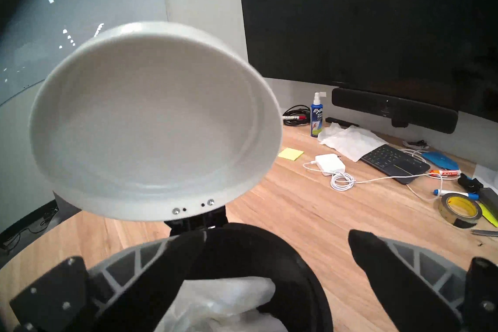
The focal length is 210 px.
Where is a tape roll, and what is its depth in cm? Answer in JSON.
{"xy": [459, 209], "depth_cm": 48.5}
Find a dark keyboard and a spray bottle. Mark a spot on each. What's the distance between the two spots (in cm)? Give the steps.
Dark keyboard: at (393, 161), depth ≈ 68.5 cm
Spray bottle: at (316, 115), depth ≈ 88.2 cm
Difference in the image plane ≈ 30.3 cm
Depth difference = 88.2 - 68.5 = 19.7 cm
Straight-line distance = sqrt(difference in the image plane^2 + depth difference^2) = sqrt(30.3^2 + 19.7^2) = 36.1 cm
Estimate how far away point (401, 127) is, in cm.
84.3
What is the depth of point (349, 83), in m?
0.79
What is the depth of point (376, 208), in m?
0.54
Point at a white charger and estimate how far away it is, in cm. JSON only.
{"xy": [330, 163], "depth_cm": 69.8}
